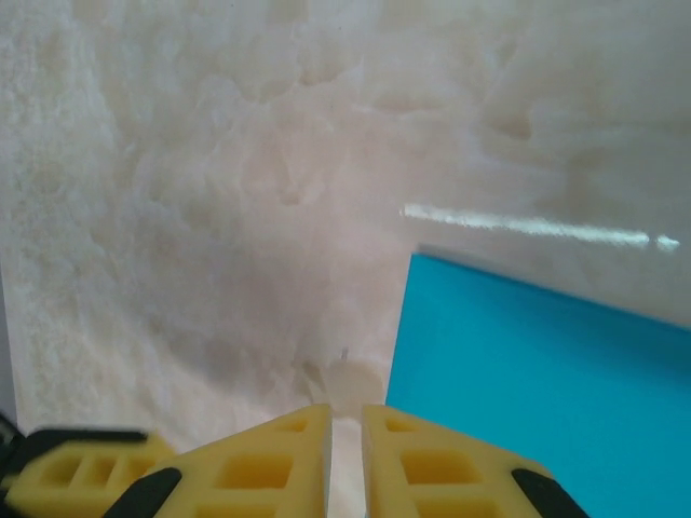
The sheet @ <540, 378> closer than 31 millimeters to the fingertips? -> nope
